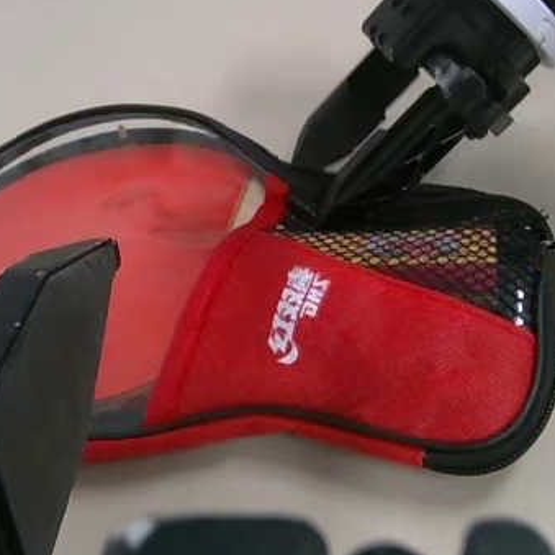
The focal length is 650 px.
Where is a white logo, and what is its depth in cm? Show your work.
Pixel: (305, 288)
Edges: (277, 354), (312, 271)
Apparent size = √((312 − 277)² + (354 − 271)²) = 90 px
Actual size ≈ 3.2 cm
Depth = focal length × actual size ÷ apparent size = 650 × 3.2 ÷ 90 = 23.1 cm
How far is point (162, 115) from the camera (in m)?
0.335
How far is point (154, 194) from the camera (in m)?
0.306
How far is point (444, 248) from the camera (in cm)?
24.1
